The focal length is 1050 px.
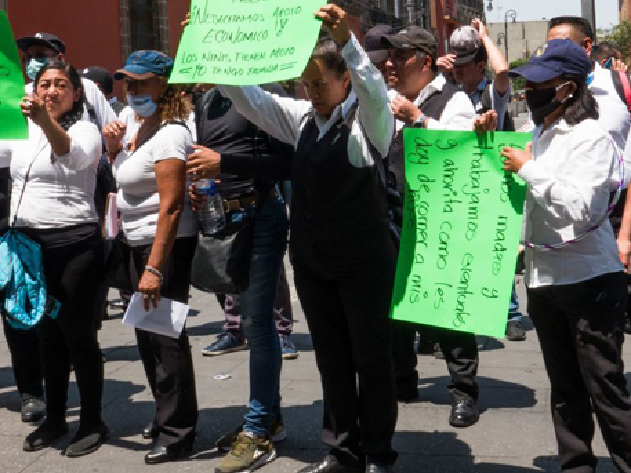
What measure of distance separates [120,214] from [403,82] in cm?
149

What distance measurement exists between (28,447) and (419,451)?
171 cm

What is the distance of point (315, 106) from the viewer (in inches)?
154

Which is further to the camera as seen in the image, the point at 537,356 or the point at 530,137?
the point at 537,356

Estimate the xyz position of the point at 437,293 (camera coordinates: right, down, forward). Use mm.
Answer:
(431, 199, 3713)

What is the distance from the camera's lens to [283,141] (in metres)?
4.25

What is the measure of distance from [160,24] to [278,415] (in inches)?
619

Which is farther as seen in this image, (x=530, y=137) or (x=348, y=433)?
(x=348, y=433)

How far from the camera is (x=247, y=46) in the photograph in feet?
12.4

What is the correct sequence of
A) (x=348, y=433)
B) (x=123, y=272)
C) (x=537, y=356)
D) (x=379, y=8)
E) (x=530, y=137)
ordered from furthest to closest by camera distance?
(x=379, y=8) → (x=537, y=356) → (x=123, y=272) → (x=348, y=433) → (x=530, y=137)

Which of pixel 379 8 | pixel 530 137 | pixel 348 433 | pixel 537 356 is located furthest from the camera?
pixel 379 8

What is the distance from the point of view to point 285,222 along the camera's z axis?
446 cm

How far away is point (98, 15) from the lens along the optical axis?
16844 millimetres

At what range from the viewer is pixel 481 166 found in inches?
142

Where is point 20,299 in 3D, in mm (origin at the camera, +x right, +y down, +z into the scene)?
(-1221, 260, 4419)

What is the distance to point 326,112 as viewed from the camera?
3891 millimetres

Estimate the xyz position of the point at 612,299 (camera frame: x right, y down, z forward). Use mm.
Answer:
(992, 211, 3487)

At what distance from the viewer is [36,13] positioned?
15.1m

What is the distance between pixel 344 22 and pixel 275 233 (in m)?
1.13

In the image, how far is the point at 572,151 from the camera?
340 centimetres

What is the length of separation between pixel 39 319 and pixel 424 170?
1.78m

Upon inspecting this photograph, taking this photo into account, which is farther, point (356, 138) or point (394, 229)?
point (394, 229)

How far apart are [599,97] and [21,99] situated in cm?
250
